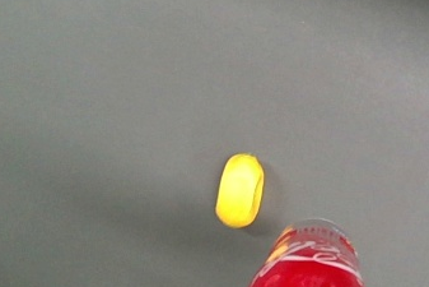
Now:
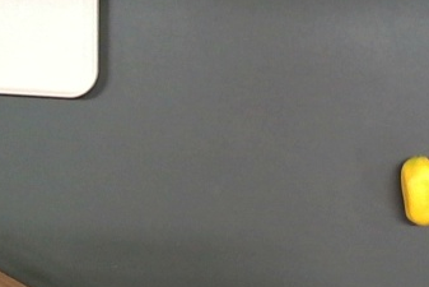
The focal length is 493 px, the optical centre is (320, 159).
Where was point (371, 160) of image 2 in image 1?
[205, 141]
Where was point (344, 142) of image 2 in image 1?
[184, 113]
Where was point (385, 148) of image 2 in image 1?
[222, 135]
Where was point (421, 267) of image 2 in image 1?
[219, 269]
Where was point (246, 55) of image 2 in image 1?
out of view
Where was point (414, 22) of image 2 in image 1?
[295, 20]
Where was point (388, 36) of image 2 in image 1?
[265, 24]
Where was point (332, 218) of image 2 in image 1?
[147, 186]
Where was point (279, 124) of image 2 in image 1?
[127, 71]
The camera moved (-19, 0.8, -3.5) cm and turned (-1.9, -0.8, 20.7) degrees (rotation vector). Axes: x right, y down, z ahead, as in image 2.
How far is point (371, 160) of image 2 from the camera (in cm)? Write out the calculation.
Match in image 1: (205, 141)
Lens distortion: small
Without the rotation = (205, 141) rotated by (1.9, 0.8, -20.7) degrees = (210, 166)
Disparity in x = 210 − 371 = -161 px
Pixels from centre = 210 − 320 = -110 px
Depth = (focal length × move right − pixels from centre × move ahead) ÷ disparity = (493 × (-19) − (-110) × (-3.5)) ÷ (-161) = (-9367 − 385) ÷ (-161) = -9752 ÷ (-161) = 60.6 cm
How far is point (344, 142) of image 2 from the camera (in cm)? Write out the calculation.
Match in image 1: (184, 113)
Lens distortion: small
Without the rotation = (184, 113) rotated by (1.9, 0.8, -20.7) degrees = (181, 147)
Disparity in x = 181 − 344 = -163 px
Pixels from centre = 181 − 320 = -139 px
Depth = (focal length × move right − pixels from centre × move ahead) ÷ disparity = (493 × (-19) − (-139) × (-3.5)) ÷ (-163) = (-9367 − 486.5) ÷ (-163) = -9853.5 ÷ (-163) = 60.5 cm
